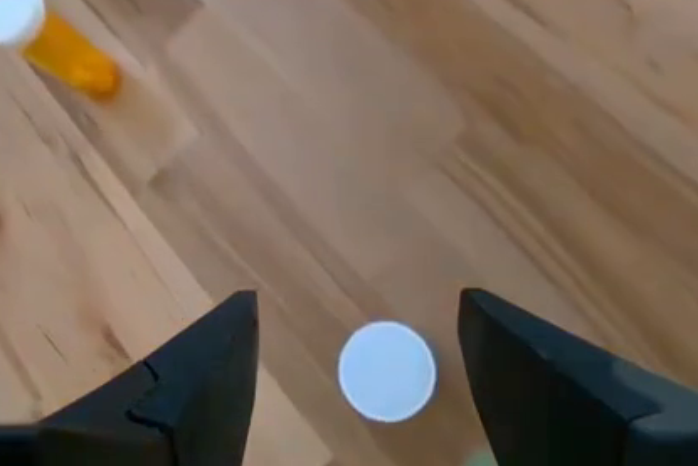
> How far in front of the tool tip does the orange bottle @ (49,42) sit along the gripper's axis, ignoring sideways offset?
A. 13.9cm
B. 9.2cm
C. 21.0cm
A.
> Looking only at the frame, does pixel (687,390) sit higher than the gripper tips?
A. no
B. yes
A.
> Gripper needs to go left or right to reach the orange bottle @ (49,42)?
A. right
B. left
B.
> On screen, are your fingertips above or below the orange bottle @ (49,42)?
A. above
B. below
B.
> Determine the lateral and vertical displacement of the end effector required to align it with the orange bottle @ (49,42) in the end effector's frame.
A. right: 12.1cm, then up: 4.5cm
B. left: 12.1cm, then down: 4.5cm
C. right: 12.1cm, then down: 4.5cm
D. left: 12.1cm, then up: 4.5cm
D.
